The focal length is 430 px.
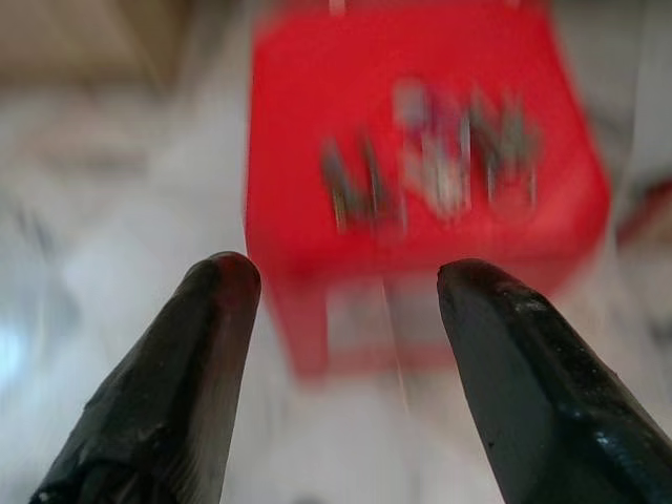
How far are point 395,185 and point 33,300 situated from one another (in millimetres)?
785

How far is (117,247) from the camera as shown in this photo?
803 millimetres

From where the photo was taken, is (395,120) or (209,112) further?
(209,112)

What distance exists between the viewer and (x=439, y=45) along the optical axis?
35.3 cm

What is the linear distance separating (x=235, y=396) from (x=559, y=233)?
273mm

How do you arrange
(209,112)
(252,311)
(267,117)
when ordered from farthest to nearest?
(209,112)
(267,117)
(252,311)

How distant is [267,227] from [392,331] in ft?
1.46

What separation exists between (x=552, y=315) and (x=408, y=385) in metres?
0.63

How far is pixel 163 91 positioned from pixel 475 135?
0.82 metres

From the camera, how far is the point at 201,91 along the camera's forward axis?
0.91 meters

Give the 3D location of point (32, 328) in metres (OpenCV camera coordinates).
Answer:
(-0.545, 0.152, 0.761)

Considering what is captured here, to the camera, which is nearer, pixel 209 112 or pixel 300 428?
pixel 300 428

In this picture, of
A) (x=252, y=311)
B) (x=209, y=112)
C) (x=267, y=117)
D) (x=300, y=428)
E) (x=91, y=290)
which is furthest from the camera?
(x=209, y=112)

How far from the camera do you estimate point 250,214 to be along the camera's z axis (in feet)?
1.00

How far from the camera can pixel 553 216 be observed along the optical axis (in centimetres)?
28.9

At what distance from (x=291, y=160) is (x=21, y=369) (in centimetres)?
71.5

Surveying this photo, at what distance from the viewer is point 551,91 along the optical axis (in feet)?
1.06

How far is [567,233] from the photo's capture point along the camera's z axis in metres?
0.29

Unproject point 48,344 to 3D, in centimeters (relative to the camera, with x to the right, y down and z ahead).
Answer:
(-50.5, 17.9, 74.7)

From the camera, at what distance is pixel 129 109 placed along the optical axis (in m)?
0.91

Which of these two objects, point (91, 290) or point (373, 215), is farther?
point (91, 290)

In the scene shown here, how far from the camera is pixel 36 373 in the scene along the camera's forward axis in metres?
0.73

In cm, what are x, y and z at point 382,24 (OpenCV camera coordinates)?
(4.4, -19.4, 36.9)
